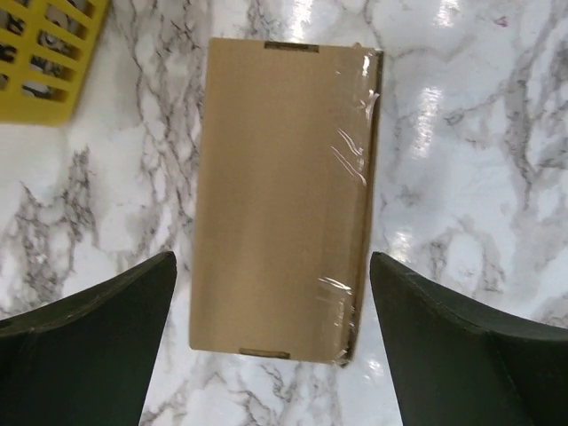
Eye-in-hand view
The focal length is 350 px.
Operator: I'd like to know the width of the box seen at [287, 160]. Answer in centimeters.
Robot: 9.9 cm
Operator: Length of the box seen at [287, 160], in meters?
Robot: 0.177 m
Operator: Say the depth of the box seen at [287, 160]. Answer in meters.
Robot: 0.195 m
